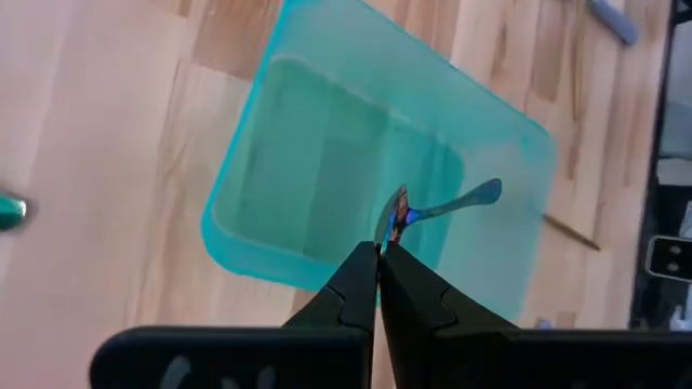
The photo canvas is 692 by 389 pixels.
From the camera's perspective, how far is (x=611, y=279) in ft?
1.159

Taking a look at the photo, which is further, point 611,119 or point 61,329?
point 611,119

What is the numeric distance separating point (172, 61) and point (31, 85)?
57mm

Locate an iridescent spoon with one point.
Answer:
[399,212]

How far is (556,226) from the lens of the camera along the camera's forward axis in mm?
309

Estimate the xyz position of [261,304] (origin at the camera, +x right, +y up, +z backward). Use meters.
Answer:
(-0.049, -0.060, -0.196)

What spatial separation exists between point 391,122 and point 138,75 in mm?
143

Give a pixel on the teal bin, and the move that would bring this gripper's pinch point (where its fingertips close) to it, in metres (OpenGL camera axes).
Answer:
[323,162], offset (-0.025, 0.040, -0.099)

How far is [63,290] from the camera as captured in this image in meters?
0.155

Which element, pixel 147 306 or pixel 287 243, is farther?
pixel 287 243

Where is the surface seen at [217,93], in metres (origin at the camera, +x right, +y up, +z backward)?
(-0.067, 0.054, -0.180)

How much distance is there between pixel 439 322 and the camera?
6.0 centimetres

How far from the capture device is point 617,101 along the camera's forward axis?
0.342 m

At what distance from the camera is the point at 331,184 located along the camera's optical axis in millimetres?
211

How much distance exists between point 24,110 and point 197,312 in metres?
0.118

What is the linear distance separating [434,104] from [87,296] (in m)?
0.226

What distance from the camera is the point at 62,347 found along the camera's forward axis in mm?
156

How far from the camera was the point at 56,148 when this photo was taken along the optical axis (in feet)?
0.498
